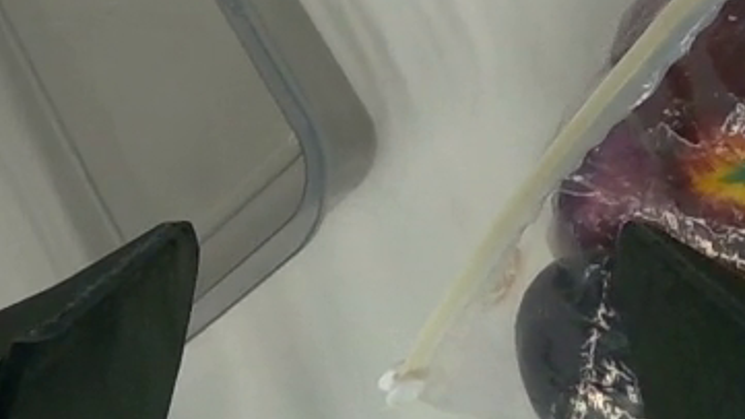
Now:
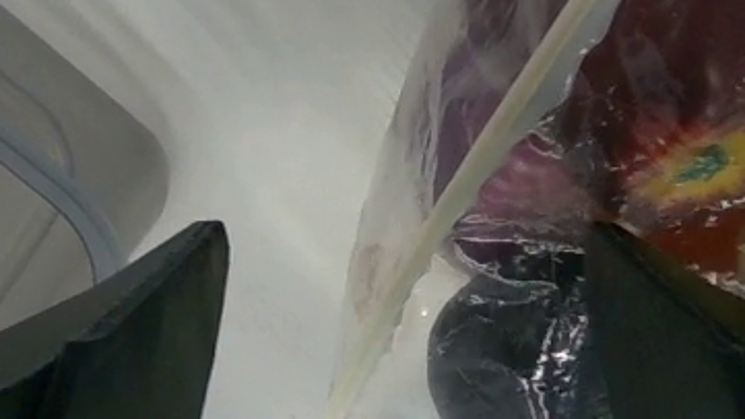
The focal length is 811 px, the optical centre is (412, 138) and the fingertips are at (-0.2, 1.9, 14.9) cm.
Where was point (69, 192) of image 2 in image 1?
[315, 138]
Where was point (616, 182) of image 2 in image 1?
[681, 168]
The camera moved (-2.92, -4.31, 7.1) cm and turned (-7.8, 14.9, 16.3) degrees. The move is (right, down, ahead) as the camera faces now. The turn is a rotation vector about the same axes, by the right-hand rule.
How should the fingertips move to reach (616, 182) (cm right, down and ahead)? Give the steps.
Match in image 1: (681, 168)
Lens distortion: small
Without the rotation = (681, 168) rotated by (7.8, -14.9, -16.3) degrees = (447, 15)
Parallax in x = 447 - 616 = -169 px
Pixels from centre = 447 - 412 = 35 px
Depth = (focal length * move right - pixels from centre * move ahead) / parallax = (811 * (-2.92) - 35 * 7.1) / (-169) = (-2368.12 - 248.5) / (-169) = -2616.62 / (-169) = 15.5 cm
Right of the camera = (x - centre x) * depth / focal length = (616 - 412) * 15.5 / 811 = 3.9 cm
Down from the camera = (y - centre y) * depth / focal length = (182 - 138) * 15.5 / 811 = 0.8 cm
Offset = (right, down, depth) - fingertips = (3.9, 0.8, 15.5) - (-0.2, 1.9, 14.9) = (4.1, -1.1, 0.6) cm
Between the fingers? maybe
